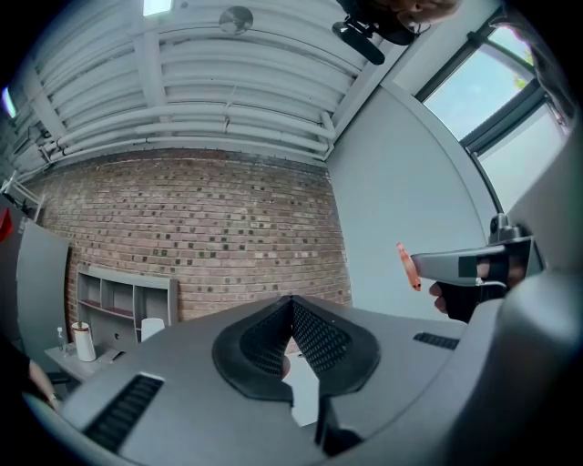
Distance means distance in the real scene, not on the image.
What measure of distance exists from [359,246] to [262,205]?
90.0cm

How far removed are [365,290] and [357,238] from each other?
0.451 m

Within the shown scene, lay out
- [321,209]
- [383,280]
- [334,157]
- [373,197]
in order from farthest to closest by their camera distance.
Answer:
1. [334,157]
2. [321,209]
3. [373,197]
4. [383,280]

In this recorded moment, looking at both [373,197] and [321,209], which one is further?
[321,209]

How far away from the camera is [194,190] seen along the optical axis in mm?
962

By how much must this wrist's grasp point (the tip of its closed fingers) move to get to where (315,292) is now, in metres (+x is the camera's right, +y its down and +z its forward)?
(0.196, 0.436, 0.922)

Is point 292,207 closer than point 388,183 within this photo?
No

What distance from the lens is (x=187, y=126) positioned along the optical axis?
819 millimetres

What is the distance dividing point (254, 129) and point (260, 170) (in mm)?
373

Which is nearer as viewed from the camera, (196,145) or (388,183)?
(388,183)

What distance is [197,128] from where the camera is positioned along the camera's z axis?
0.859m

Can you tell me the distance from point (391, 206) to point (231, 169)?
134.8 cm

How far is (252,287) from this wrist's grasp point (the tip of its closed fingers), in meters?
0.895

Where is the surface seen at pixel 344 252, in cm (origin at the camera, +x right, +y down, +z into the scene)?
(52.0, 20.4, 124.9)

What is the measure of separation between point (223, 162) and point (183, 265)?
0.943m

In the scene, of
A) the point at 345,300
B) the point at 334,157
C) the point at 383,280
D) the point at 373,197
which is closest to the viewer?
the point at 383,280

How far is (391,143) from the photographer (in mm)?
832

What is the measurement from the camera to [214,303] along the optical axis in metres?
0.779

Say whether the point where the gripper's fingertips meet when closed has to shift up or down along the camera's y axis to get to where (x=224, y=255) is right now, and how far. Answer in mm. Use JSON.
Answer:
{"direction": "down", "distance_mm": 116}

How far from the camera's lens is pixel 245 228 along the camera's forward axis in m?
1.012

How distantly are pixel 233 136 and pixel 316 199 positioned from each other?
988 mm

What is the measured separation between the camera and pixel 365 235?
3.520 ft

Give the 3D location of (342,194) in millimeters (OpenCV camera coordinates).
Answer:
(539, -383, 1353)

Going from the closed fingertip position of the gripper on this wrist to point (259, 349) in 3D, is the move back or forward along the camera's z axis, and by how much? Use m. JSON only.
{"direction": "back", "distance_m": 0.051}

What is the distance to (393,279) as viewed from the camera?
808mm

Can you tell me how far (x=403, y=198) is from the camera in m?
0.789

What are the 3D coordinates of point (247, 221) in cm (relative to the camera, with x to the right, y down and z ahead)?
(-32.8, -7.4, 103.5)
